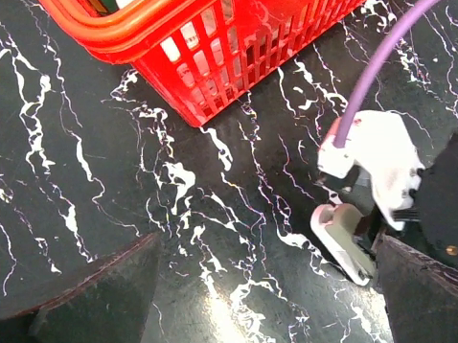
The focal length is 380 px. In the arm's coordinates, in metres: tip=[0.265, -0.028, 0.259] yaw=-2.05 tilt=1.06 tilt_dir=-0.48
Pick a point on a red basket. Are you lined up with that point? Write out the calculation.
Red basket: at (248, 13)
Going straight down, the gripper lands at: (265, 258)
Gap right in the image: about -0.015 m
Gap up in the image: about 0.166 m
Image right, in the arm's axes = (cos(yaw), sin(yaw)) = (cos(-2.05), sin(-2.05)) = (-0.461, -0.887)
Image up, in the arm's axes = (-sin(yaw), cos(yaw)) = (0.887, -0.461)
Move = gap right * image right + gap up * image up = -0.015 * (-0.461, -0.887) + 0.166 * (0.887, -0.461) = (0.154, -0.063) m
Goal = tip + move = (0.265, -0.028) + (0.154, -0.063) = (0.419, -0.091) m
Length of the move = sqrt(0.154^2 + (-0.063)^2) = 0.166 m
Lined up (within 0.02 m)? 0.166 >= 0.02, so no
